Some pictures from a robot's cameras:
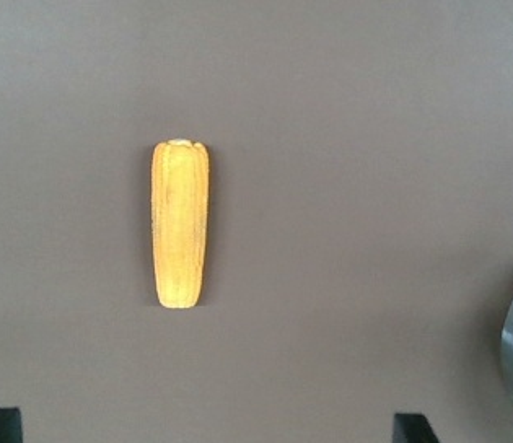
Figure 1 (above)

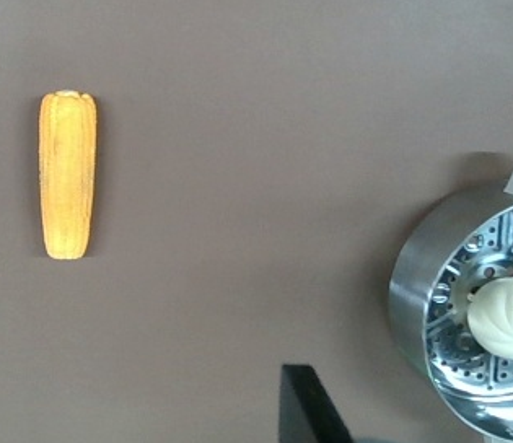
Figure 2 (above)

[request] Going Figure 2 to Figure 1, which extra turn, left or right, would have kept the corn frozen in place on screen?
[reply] Right.
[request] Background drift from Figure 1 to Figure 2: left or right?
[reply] Left.
